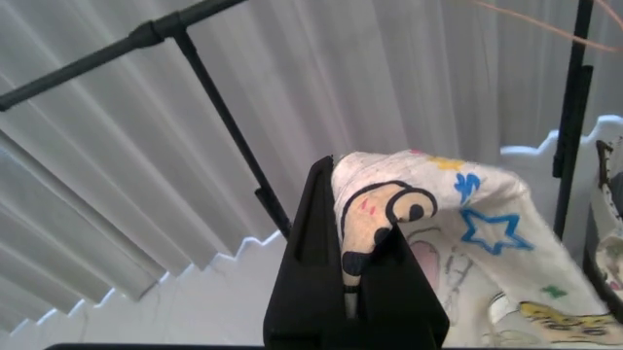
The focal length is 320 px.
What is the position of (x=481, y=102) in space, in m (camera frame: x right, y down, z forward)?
(0.710, -0.312, 1.302)

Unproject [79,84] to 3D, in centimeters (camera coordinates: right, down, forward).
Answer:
(-79.3, -32.3, 107.4)

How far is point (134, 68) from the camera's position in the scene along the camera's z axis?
3.560 ft

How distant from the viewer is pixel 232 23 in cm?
105.0

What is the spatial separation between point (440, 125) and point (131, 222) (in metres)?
1.462

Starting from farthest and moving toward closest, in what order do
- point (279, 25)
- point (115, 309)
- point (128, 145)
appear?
point (115, 309)
point (128, 145)
point (279, 25)

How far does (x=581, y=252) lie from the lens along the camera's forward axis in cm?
108.5

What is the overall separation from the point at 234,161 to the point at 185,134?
23.1 cm

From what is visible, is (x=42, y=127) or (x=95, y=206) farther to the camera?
(x=95, y=206)

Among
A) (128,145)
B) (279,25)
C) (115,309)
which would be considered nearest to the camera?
(279,25)

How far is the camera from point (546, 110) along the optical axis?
4.489ft

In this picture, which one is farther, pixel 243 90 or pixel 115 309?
pixel 115 309

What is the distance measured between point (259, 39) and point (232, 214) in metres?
0.849

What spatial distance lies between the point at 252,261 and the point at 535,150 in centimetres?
146.4

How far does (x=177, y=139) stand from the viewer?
128.8cm

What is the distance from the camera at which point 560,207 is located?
0.861 m

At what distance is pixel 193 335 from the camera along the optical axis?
4.609ft

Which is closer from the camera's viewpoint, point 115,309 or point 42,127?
point 42,127

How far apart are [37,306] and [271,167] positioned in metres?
1.597

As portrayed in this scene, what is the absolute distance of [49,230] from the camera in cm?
139.8

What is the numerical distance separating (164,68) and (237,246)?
0.951 m

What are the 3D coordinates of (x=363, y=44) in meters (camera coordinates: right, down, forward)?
(0.194, -0.483, 1.138)

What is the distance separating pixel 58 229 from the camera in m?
1.415
